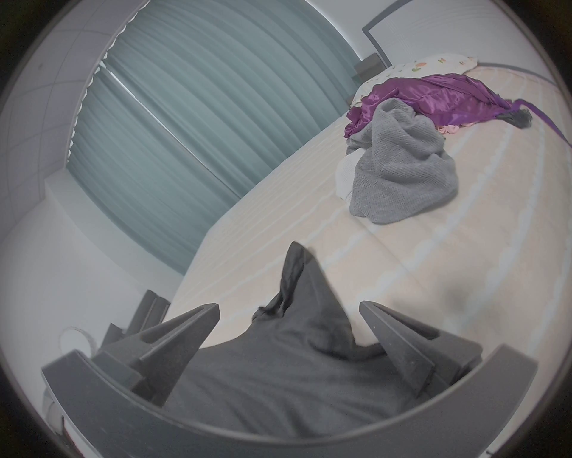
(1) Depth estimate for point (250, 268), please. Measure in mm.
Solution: 357
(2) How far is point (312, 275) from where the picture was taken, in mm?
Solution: 210
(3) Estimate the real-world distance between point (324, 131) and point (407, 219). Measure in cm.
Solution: 93.9
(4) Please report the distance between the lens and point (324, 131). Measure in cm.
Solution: 87.1
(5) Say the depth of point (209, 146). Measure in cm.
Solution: 118.0
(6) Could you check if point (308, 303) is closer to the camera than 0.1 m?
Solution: nope
